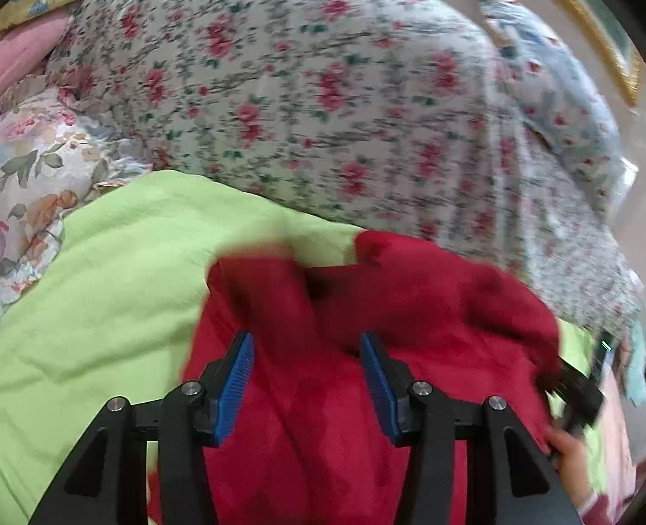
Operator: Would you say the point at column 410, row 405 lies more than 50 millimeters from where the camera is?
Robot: Yes.
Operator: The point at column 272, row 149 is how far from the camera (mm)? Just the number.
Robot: 298
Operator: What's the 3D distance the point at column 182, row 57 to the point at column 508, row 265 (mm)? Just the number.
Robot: 600
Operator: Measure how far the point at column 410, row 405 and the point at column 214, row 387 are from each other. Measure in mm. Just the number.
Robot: 60
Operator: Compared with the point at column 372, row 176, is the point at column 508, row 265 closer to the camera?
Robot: No.
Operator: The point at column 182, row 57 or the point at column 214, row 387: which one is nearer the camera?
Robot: point at column 214, row 387
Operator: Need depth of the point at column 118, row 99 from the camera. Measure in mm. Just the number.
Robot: 231
